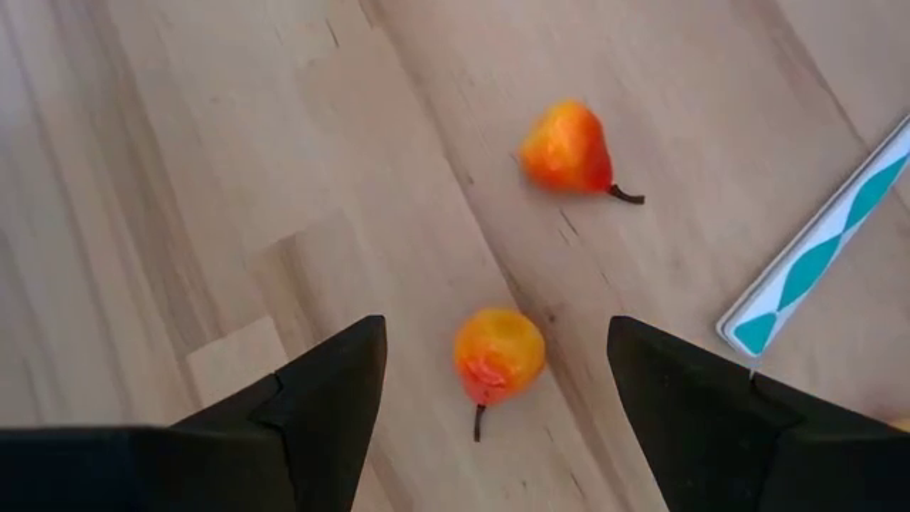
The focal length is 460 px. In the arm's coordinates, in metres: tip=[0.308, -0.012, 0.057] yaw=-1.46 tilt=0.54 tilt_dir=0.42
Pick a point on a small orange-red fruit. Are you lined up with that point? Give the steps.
Small orange-red fruit: pixel (496, 354)
Where the gripper would land: (514, 339)
Gap right in the picture ≈ -0.006 m
Gap up in the picture ≈ -0.004 m
Picture right, in the arm's axes = (cos(yaw), sin(yaw)) = (cos(-1.46), sin(-1.46)) = (0.111, -0.994)
Picture up, in the arm's axes = (-sin(yaw), cos(yaw)) = (0.994, 0.111)
Move = gap right * picture right + gap up * picture up = -0.006 * (0.111, -0.994) + (-0.004) * (0.994, 0.111) = (-0.005, 0.006) m
New position = tip + move = (0.308, -0.012) + (-0.005, 0.006) = (0.303, -0.006) m
Length of the move = sqrt((-0.005)^2 + 0.006^2) = 0.008 m
Lined up (within 0.02 m)? 0.008 < 0.02, so yes
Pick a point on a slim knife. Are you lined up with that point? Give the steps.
Slim knife: pixel (822, 243)
Where the gripper would land: (514, 339)
Gap right in the picture ≈ 0.103 m
Gap up in the picture ≈ 0.031 m
Picture right, in the arm's axes = (cos(yaw), sin(yaw)) = (cos(-1.46), sin(-1.46)) = (0.111, -0.994)
Picture up, in the arm's axes = (-sin(yaw), cos(yaw)) = (0.994, 0.111)
Move = gap right * picture right + gap up * picture up = 0.103 * (0.111, -0.994) + 0.031 * (0.994, 0.111) = (0.042, -0.099) m
New position = tip + move = (0.308, -0.012) + (0.042, -0.099) = (0.350, -0.111) m
Length of the move = sqrt(0.042^2 + (-0.099)^2) = 0.108 m
Lined up (within 0.02 m)? 0.108 >= 0.02, so no
